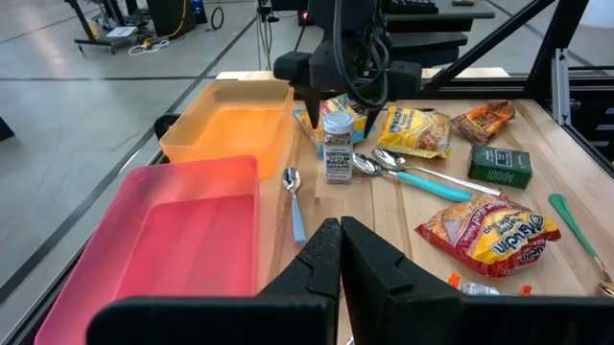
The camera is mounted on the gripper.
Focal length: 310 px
<question>How much farther forward along the gripper's axis is the pink bin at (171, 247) than the fingertips? A rough figure will do. Say it as you would aloud.</question>
<answer>twenty-six centimetres</answer>
<question>My fingers vs the pink bin: how far apart, left to right? A rough figure will do. Say it as you would aloud.</question>
<answer>left by twenty centimetres</answer>
<question>How far ahead of the fingertips is the light blue handle at (446, 192), measured along the gripper's pointing direction? A rough figure will do. Say it as you would aloud.</question>
<answer>thirty-two centimetres</answer>
<question>Tell me the sideways offset of the light blue handle at (446, 192) relative to the end effector. A rough figure will do. Say it as you would aloud.</question>
<answer>right by nineteen centimetres</answer>
<question>Check which is nearer my gripper tips — the dark green box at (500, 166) or the small spice jar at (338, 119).</question>
<answer>the small spice jar</answer>
<question>Along the gripper frame's vertical axis, how far is the pink bin from where the gripper points? A rough figure will do. Say it as you would aloud.</question>
<answer>down by eighteen centimetres</answer>
